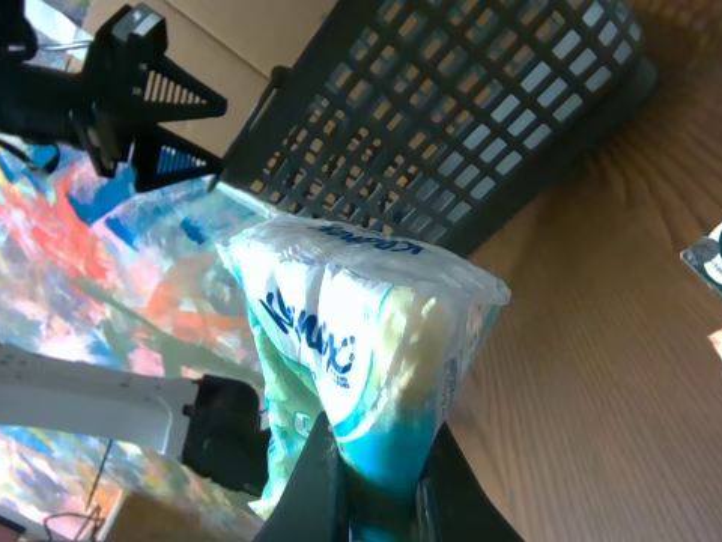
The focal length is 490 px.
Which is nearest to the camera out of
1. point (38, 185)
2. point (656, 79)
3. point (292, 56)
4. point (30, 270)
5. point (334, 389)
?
point (334, 389)

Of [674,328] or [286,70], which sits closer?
[674,328]

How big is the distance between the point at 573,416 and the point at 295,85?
339 millimetres

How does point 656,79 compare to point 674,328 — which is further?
point 656,79

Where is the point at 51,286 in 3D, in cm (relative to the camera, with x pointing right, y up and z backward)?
(-70.8, -3.6, -111.7)

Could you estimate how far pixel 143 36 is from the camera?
1.198 feet

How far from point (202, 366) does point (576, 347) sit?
1052 mm

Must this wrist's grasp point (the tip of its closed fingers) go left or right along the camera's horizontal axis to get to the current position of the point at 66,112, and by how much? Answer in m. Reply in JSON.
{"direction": "left", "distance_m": 0.219}

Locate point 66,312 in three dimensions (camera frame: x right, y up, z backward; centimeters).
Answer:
(-69.6, -9.8, -115.4)

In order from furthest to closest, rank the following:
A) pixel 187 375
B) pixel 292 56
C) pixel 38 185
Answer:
pixel 187 375
pixel 38 185
pixel 292 56

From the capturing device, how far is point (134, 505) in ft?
4.874

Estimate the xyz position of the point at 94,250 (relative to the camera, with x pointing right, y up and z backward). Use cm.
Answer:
(-58.1, 4.4, -106.2)

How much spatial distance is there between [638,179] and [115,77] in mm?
408

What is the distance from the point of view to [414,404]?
0.219ft

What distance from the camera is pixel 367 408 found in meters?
0.070

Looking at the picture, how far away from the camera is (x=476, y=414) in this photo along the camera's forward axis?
400 millimetres

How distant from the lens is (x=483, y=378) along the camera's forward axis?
0.417m

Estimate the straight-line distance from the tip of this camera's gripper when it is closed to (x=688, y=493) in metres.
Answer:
0.229

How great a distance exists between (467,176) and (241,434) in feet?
1.098

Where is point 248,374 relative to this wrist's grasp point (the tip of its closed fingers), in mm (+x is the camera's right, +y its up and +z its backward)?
(-282, -224, -1134)

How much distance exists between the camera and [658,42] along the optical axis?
1.558 ft

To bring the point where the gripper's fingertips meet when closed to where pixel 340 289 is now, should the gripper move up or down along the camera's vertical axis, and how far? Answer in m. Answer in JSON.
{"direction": "up", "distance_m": 0.031}

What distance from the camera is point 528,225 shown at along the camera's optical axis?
1.600ft

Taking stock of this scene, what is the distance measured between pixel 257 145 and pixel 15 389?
304mm

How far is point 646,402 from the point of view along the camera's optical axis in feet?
0.927

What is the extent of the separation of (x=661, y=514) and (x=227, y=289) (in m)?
0.976

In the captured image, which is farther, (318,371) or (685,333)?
(685,333)
